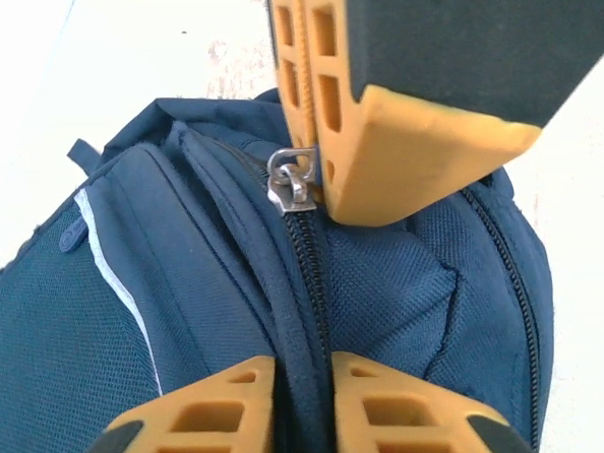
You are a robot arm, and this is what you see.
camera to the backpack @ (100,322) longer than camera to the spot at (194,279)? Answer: yes
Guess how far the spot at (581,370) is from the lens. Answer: I'd say 16.9 cm.
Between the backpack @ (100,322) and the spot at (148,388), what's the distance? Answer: 3.9 cm or so.
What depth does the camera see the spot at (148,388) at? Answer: 12.3 cm from the camera.
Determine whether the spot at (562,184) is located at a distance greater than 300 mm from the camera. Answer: no
